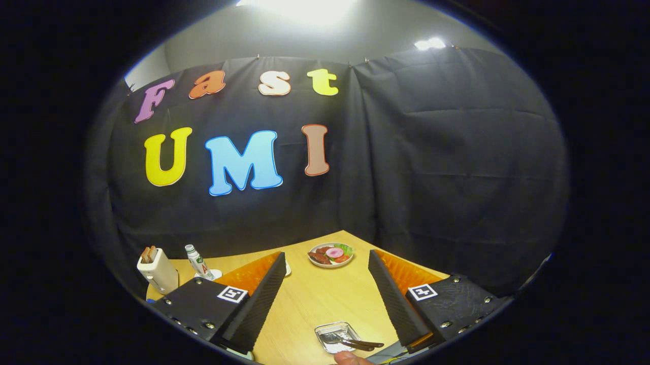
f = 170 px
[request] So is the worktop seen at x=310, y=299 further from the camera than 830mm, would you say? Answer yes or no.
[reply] No
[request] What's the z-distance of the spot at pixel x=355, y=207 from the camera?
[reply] 1021mm
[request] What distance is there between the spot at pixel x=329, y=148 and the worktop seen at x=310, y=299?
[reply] 845mm
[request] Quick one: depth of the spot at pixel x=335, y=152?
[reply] 953mm
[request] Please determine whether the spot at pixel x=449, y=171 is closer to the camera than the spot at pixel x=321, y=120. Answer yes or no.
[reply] Yes
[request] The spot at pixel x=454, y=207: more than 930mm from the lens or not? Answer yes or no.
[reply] No
